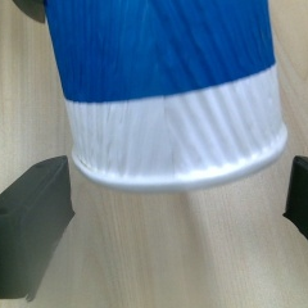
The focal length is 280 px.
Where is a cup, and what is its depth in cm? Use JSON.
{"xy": [171, 96], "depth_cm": 6.4}
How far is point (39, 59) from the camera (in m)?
0.217
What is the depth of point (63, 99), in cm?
20.6
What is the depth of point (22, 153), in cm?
19.5
